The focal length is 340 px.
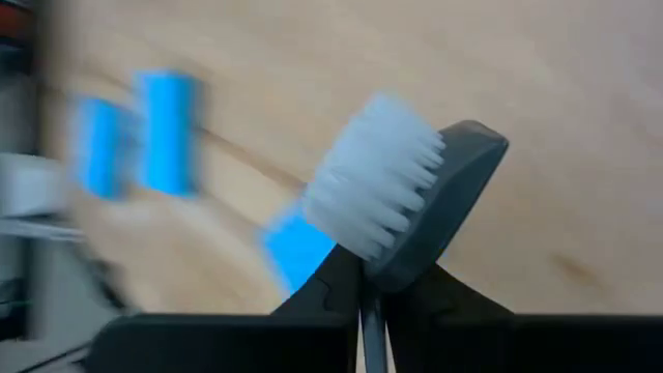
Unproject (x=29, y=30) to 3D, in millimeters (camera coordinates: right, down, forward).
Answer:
(-393, -205, 430)

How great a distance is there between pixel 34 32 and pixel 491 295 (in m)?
0.596

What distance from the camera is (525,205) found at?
154 millimetres

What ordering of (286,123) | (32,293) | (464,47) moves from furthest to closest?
(32,293), (286,123), (464,47)

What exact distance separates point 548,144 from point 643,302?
0.239ft

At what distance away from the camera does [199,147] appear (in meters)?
0.287

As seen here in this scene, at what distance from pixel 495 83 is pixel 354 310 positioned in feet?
0.462

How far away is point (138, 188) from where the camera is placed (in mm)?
351

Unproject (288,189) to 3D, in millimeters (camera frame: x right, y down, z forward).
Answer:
(-31, 0, 235)

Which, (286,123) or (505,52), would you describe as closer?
(505,52)

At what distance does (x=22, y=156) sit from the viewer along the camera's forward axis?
446mm

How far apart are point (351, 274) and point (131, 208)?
0.366 metres

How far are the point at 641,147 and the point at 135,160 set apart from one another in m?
0.396

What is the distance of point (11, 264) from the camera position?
56.2 cm

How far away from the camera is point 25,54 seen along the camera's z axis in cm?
43.8

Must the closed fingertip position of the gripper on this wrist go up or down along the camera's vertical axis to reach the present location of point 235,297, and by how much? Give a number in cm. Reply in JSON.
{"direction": "down", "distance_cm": 7.2}

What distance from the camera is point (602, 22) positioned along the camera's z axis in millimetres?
134

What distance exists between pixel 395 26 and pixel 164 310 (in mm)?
340

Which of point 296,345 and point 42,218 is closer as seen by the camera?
point 296,345

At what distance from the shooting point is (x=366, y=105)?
0.642ft

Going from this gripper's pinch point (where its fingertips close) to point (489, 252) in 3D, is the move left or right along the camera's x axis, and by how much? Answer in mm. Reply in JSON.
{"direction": "right", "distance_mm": 67}

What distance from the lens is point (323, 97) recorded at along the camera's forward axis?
0.694 ft

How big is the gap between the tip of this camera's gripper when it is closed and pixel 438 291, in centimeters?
4.5

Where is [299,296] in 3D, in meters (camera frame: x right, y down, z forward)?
(-0.006, 0.021, 0.064)

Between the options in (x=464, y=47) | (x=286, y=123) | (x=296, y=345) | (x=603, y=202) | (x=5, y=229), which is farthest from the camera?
(x=5, y=229)

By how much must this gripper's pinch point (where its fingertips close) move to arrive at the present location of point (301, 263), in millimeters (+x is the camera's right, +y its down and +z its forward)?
(-30, 29, 102)

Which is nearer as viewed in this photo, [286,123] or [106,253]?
[286,123]
